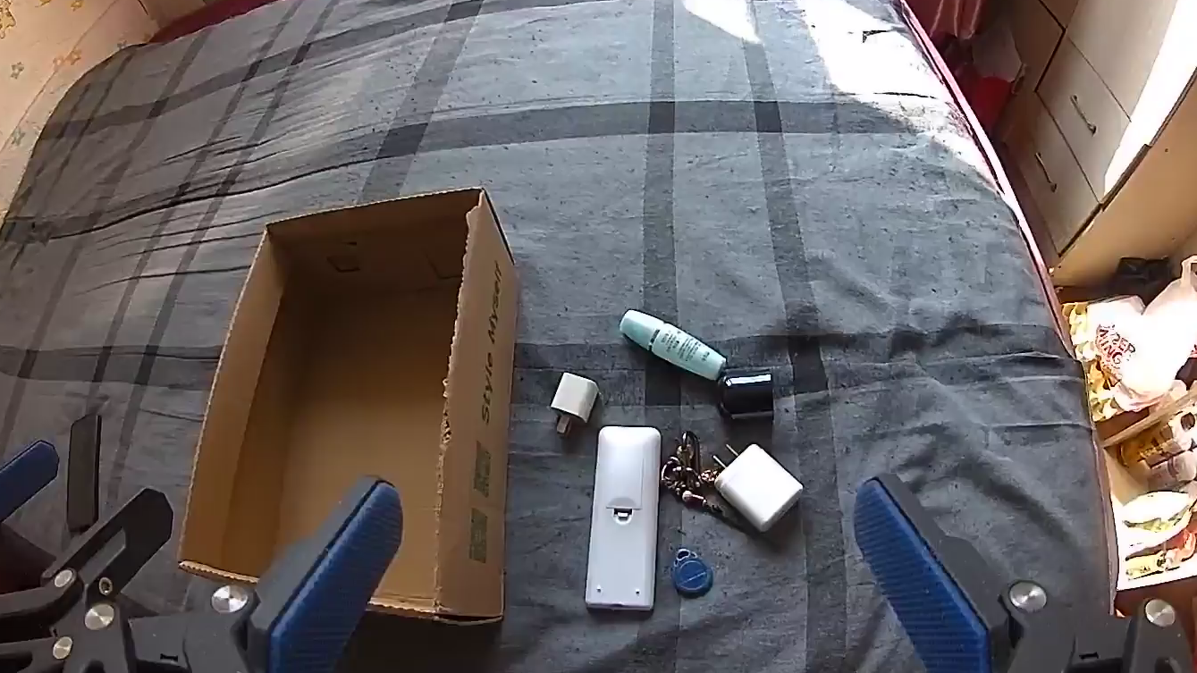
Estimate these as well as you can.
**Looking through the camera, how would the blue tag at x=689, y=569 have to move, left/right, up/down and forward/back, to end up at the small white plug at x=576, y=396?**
left: 3.2 inches, up: 4.5 inches, forward: 2.1 inches

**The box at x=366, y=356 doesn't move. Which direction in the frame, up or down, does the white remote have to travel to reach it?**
up

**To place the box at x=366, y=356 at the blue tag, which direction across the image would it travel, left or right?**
right

